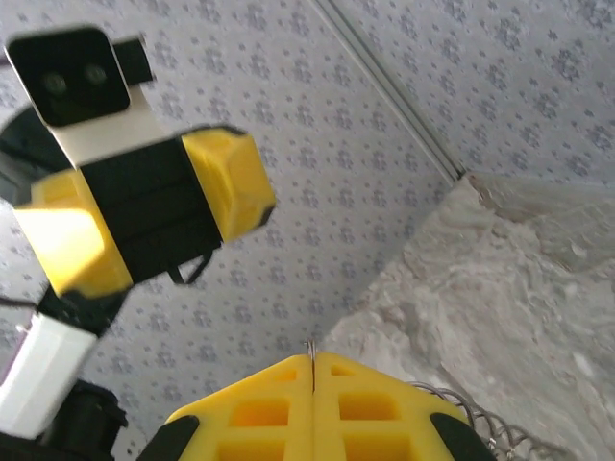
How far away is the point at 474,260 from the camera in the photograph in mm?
687

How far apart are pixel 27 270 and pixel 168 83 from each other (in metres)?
0.426

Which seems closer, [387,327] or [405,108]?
[387,327]

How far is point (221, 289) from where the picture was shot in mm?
804

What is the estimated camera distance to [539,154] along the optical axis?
66.5 cm

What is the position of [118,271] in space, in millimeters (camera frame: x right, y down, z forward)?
(-76, 16, 149)

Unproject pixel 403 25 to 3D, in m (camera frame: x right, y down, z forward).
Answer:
(0.165, -0.360, 0.652)

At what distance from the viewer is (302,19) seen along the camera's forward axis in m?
0.736

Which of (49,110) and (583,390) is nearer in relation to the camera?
(49,110)

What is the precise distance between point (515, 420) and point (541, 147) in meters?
0.447

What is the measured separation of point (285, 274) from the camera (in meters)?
0.848

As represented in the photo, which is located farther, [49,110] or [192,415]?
[49,110]

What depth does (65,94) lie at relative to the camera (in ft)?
0.588

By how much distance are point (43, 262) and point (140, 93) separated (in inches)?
4.19

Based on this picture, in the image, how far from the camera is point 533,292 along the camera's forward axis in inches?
22.29

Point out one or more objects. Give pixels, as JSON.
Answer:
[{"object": "keyring", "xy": [311, 357]}]

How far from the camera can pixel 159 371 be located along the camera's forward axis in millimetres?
799

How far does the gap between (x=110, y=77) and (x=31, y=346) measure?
254 mm
